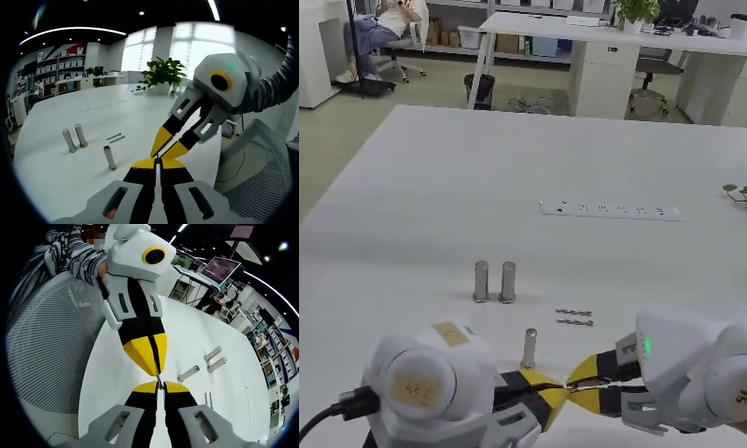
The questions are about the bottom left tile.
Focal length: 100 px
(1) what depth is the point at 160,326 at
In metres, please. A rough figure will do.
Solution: 0.12 m
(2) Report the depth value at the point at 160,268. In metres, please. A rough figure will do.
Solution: 0.11 m
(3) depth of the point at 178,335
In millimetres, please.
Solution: 319 mm
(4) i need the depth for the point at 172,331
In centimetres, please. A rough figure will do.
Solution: 32 cm
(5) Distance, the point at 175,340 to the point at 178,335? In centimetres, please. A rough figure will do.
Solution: 3 cm
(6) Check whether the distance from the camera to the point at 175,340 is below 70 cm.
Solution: yes
